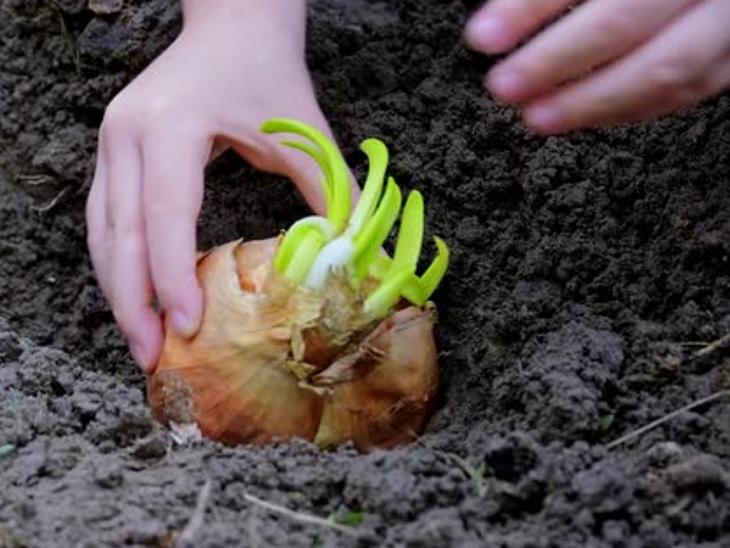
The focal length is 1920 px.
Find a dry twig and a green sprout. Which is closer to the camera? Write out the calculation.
Dry twig: at (298, 515), depth ≈ 52.1 cm
Green sprout: at (357, 228), depth ≈ 59.6 cm
Comparison: 52.1 < 59.6
Closer to the camera: dry twig
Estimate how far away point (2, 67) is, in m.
0.78
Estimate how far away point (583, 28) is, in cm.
51.6
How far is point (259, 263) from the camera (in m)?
0.61
